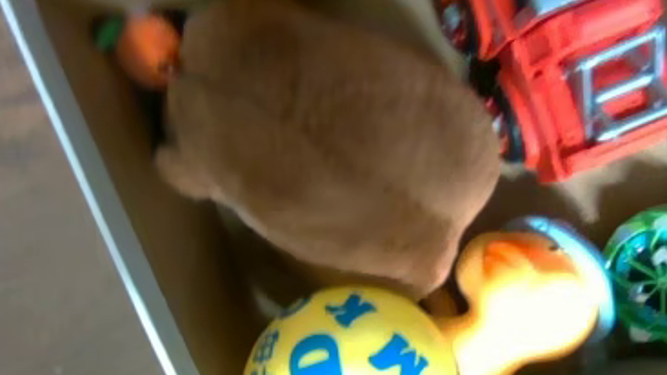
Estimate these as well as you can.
Assuming grippers parked at each side edge of the image and the closer one picks things up, will the right gripper pick up the red toy truck? -> yes
From the camera, which is not to the right of the other, the red toy truck or the brown plush toy? -> the brown plush toy
From the camera's own point of view, is the yellow duck toward its right or left? -> right
To move the view from the brown plush toy over to the yellow duck, should the camera pan right or left? -> right
